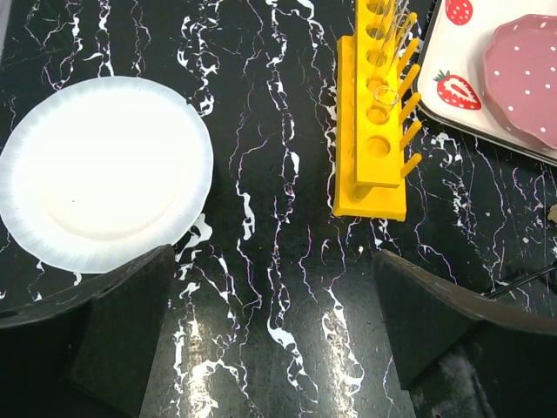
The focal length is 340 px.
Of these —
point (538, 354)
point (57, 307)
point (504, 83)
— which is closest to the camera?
point (538, 354)

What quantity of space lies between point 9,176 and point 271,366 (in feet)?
1.03

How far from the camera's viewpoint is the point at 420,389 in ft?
0.34

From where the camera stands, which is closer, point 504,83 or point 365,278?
point 365,278

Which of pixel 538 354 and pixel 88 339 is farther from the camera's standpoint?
pixel 88 339

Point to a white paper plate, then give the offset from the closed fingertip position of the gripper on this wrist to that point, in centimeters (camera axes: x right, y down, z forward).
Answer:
(104, 174), offset (-18.4, -5.9, 21.0)

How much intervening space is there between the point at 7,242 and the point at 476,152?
0.53 metres

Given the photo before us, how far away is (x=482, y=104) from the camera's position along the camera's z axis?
41.8cm

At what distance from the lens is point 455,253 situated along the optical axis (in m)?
0.37

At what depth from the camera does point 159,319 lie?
13.1 centimetres

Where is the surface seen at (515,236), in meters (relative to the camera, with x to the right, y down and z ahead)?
(0.264, 0.027, 0.376)

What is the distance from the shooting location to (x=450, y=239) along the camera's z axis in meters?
0.37

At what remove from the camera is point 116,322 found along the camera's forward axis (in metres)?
0.09

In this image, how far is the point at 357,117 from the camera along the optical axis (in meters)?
0.31

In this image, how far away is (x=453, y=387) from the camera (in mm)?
84

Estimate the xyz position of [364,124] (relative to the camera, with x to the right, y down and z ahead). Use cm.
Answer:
(7.6, -7.8, 30.3)

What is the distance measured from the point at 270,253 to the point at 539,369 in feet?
1.00

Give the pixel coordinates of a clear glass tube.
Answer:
(387,95)

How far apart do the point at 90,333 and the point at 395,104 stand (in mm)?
302
